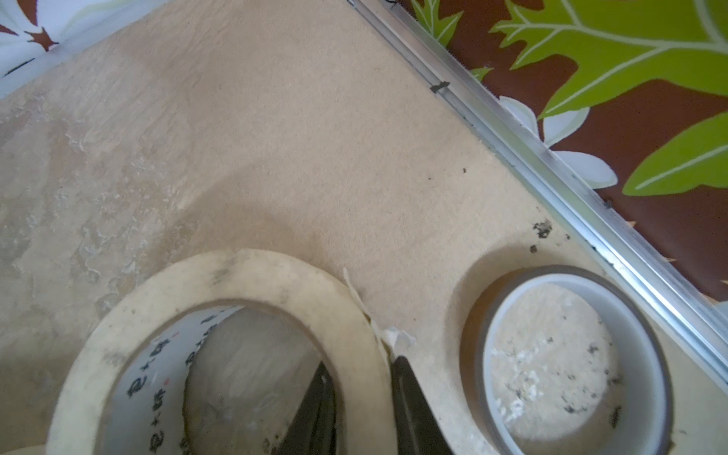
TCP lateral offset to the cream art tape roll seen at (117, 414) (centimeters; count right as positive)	-8.0
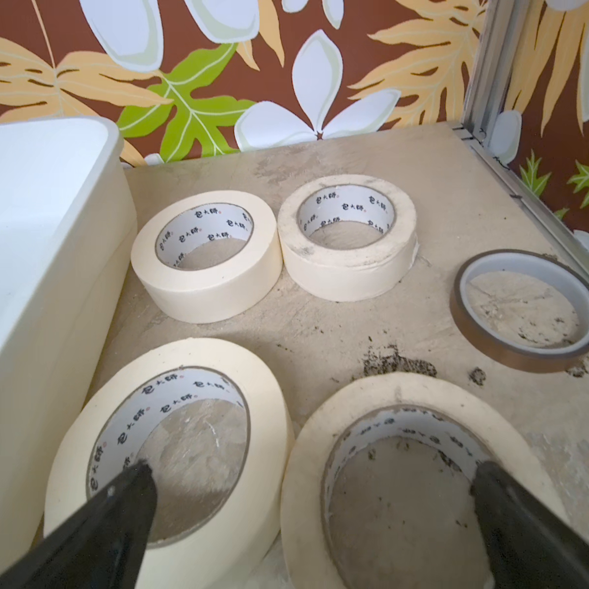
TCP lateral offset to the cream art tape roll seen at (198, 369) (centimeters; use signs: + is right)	-6.5
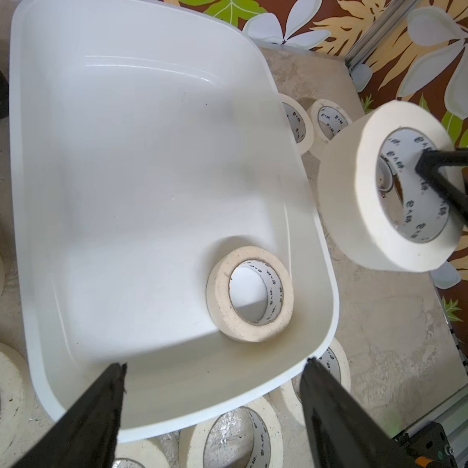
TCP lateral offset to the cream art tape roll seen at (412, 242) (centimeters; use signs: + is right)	13.9
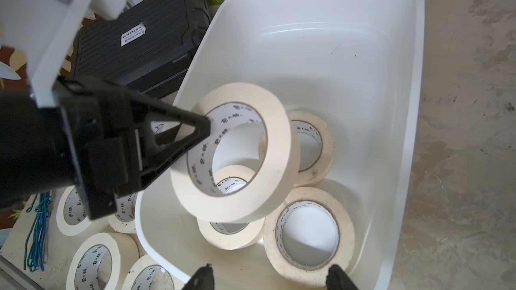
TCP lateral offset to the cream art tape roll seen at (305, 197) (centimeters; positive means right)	5.0
